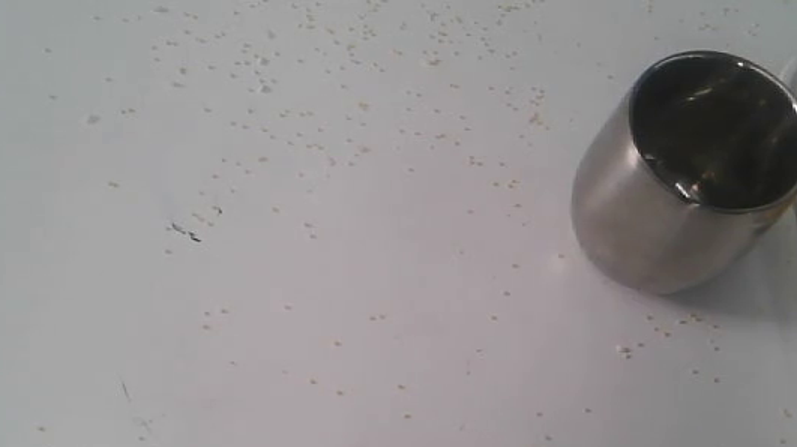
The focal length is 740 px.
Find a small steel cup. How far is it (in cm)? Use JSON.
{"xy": [703, 156], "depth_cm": 29.5}
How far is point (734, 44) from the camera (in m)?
0.37
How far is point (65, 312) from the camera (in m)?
0.28
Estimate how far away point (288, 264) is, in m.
0.30
